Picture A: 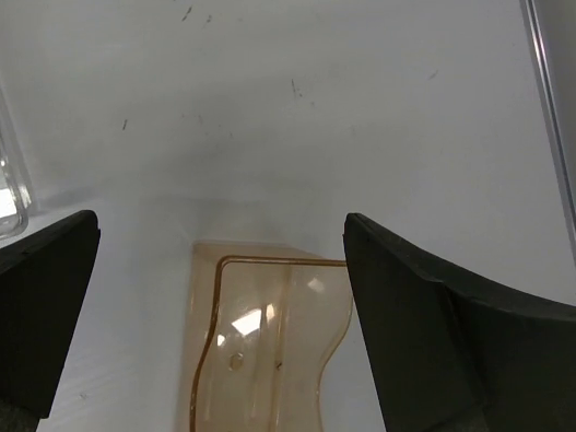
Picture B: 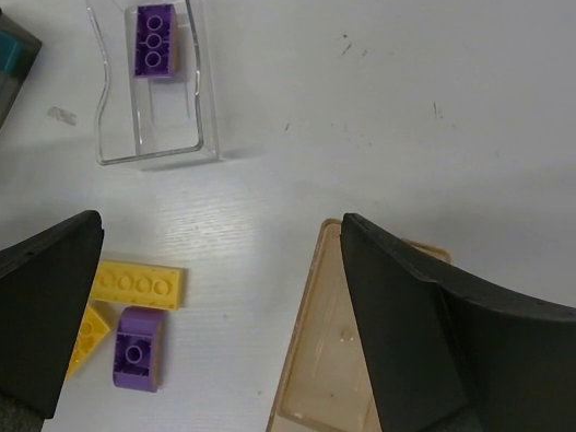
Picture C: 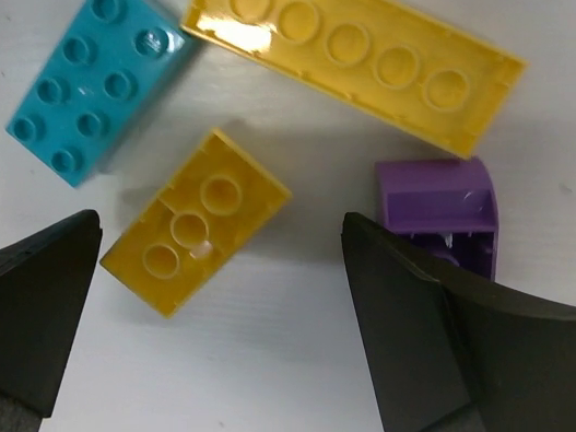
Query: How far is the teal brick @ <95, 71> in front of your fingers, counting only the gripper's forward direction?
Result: 2.6 cm.
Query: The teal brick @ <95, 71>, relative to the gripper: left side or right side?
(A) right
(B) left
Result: B
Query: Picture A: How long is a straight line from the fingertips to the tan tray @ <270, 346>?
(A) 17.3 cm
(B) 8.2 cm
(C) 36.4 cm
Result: A
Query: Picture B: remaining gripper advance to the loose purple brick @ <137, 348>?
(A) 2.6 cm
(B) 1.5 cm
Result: A
